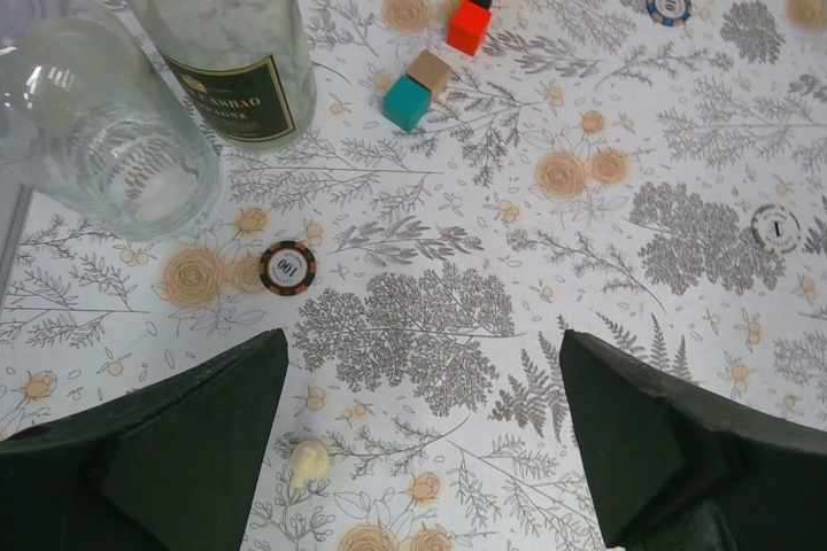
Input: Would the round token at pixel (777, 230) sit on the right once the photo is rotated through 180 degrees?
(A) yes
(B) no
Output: B
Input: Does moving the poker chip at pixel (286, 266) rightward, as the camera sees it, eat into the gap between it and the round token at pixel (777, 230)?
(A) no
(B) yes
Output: B
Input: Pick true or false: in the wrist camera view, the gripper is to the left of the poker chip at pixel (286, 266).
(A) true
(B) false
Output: B
